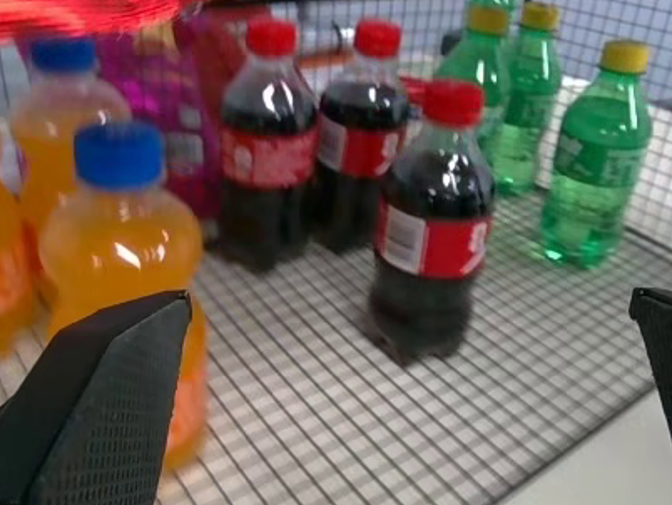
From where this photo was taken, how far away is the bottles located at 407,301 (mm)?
Depth: 341 millimeters.
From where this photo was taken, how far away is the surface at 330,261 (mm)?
Depth: 446 millimeters.
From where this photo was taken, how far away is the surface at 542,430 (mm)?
Depth: 331 millimeters.
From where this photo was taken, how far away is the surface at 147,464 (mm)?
Depth: 84 millimeters.
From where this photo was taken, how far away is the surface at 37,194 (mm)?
Depth: 317 millimeters.
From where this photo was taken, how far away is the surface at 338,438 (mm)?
Depth: 316 millimeters.
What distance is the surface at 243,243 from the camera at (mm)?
It's 405 millimeters away.
